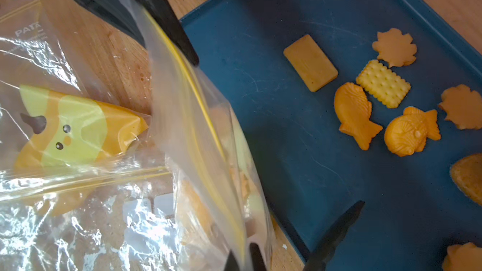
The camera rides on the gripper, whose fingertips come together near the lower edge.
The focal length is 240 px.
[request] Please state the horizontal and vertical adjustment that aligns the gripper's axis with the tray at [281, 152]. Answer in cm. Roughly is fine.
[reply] 4 right, 5 down
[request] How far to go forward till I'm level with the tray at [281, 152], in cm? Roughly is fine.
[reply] 15
